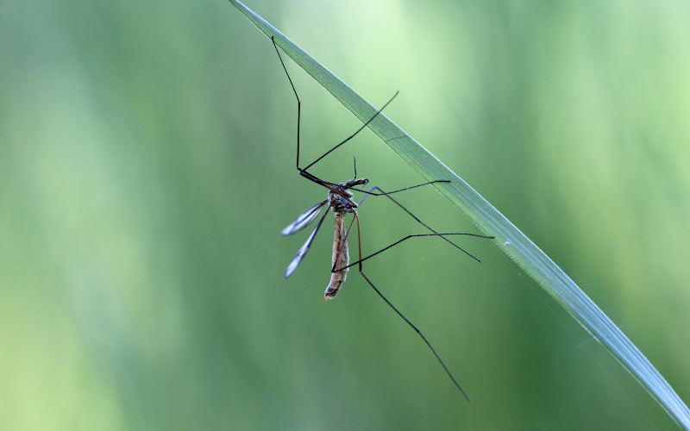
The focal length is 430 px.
Looking through the camera, the crane fly is about 0.060m away.
From the viewpoint of this photo, the surface at x=503, y=295 is 0.055m away.
The camera sees the surface at x=609, y=49 at a depth of 0.054m.
The depth of the surface at x=18, y=313 is 0.059m.
The distance between the lens and the surface at x=91, y=252 is 0.060m.
